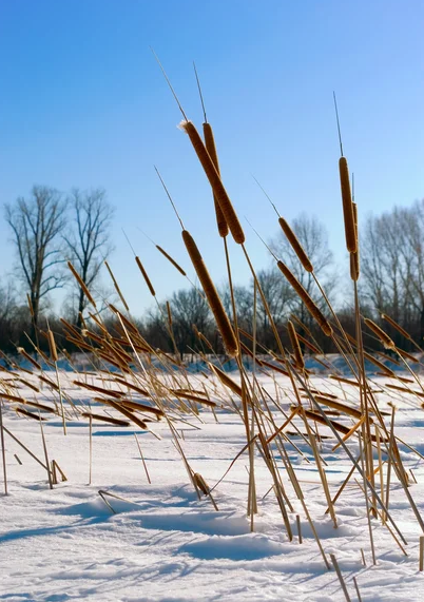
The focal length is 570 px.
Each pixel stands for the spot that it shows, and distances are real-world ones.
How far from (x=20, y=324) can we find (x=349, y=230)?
60.8ft

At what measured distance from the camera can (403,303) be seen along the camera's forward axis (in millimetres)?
23921

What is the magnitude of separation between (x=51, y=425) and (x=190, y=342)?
491 inches

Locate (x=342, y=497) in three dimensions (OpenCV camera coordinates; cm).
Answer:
(31, 46, 133)

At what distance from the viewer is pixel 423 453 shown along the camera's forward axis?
84.8 inches

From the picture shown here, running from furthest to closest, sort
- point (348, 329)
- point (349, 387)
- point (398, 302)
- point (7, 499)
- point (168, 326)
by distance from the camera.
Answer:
1. point (398, 302)
2. point (348, 329)
3. point (349, 387)
4. point (168, 326)
5. point (7, 499)

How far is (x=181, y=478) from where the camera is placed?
1.50 meters

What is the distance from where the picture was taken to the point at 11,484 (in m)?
1.41

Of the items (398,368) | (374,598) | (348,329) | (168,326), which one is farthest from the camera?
(348,329)

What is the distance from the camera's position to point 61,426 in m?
2.60

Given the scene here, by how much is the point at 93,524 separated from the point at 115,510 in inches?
4.1

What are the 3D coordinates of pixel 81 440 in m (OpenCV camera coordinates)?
(-0.51, 0.54, 2.19)

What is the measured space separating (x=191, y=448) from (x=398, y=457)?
100 cm

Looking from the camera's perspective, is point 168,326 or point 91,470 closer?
point 91,470

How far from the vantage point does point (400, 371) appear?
40.0 feet

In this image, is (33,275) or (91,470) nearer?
(91,470)

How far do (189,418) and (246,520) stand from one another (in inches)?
75.5

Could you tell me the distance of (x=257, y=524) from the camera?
3.55ft

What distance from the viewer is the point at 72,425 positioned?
2.67m

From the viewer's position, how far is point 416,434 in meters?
2.52

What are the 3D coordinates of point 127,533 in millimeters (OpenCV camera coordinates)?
(-158, 433, 1050)

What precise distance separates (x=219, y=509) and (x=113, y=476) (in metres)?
0.43

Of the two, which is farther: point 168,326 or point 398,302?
point 398,302
